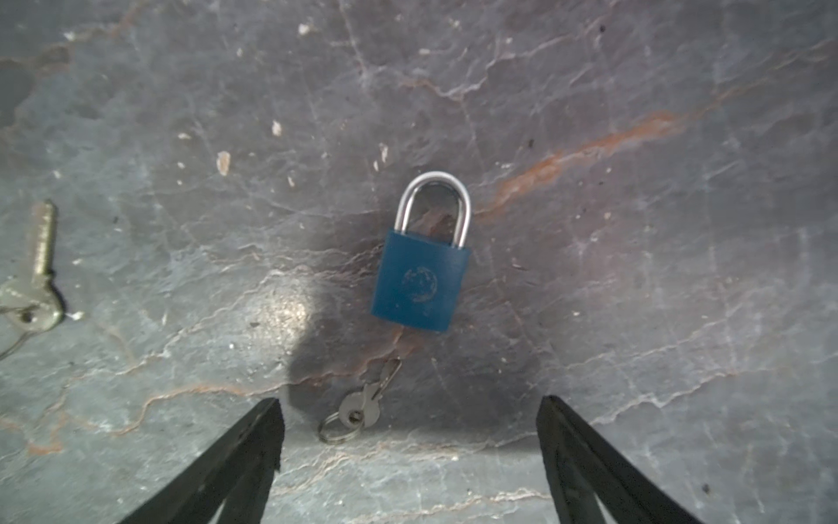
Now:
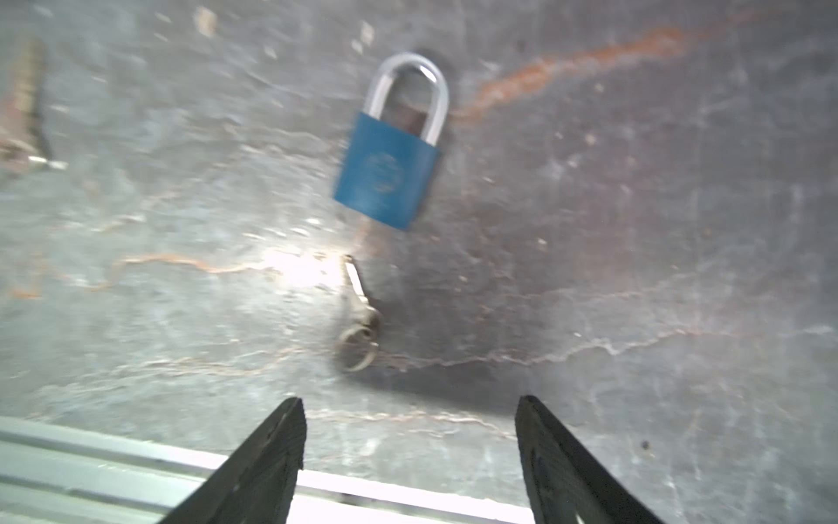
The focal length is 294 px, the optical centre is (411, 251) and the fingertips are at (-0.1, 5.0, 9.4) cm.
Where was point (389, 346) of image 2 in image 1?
[438, 437]
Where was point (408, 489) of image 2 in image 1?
out of view
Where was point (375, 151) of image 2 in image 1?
[409, 265]
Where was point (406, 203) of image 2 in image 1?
[444, 308]
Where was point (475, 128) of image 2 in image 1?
[498, 222]
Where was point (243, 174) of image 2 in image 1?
[272, 296]
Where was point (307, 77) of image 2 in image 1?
[329, 198]
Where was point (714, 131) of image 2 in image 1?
[719, 192]
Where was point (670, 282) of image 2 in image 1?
[703, 331]
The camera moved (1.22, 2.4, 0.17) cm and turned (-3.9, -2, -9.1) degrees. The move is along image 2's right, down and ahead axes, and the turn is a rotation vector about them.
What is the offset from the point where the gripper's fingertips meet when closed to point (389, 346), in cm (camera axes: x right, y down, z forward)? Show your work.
Match in image 1: (438, 437)
Lens distortion: small
Without the rotation = (438, 437) rotated by (3.9, 2, 9.1) degrees = (420, 413)
Disparity in y = 413 - 346 = 67 px
Pixels from centre = 413 - 251 = 162 px
Depth = (focal length * move down - pixels from centre * move ahead) / disparity = (294 * 2.4 - 162 * 0.17) / 67 = (705.6 - 27.54) / 67 = 678.06 / 67 = 10.1 cm
Right of the camera ≈ -0.8 cm
Down from the camera ≈ 3.1 cm
From the fingertips = (right, down, depth) - fingertips = (-0.8, 3.1, 10.1) - (-0.1, 5.0, 9.4) = (-0.7, -1.9, 0.7) cm
Between the fingers? maybe
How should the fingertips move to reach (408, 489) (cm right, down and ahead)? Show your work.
Match in image 1: out of view, so can't triangulate
Depth by eye ≈ 12.9 cm
Right of the camera ≈ -0.2 cm
Down from the camera ≈ 9.8 cm
From the fingertips = (right, down, depth) - fingertips = (-0.2, 9.8, 12.9) - (-0.1, 5.0, 9.4) = (-0.1, 4.8, 3.5) cm
Between the fingers? no
